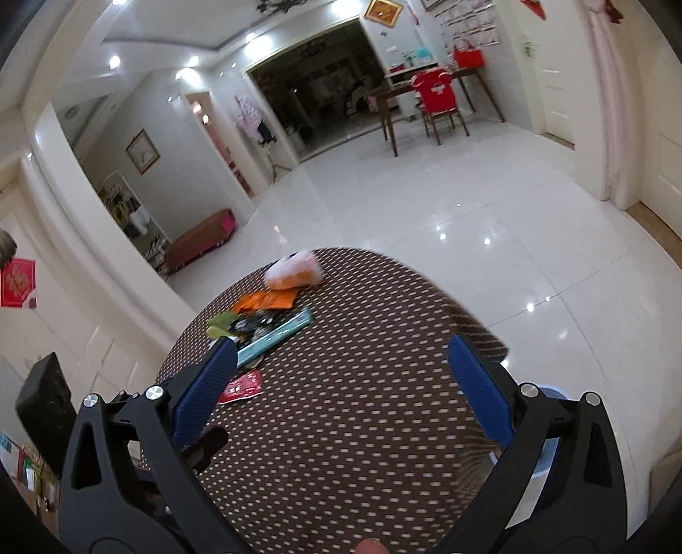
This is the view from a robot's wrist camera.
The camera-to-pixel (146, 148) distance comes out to 2.46 metres.
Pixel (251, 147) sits 3.92 metres from the camera.
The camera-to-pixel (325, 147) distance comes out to 4.49 metres.
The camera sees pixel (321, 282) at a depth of 0.40 metres.
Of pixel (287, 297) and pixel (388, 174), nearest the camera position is pixel (287, 297).
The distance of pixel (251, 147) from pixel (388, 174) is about 2.67 metres.
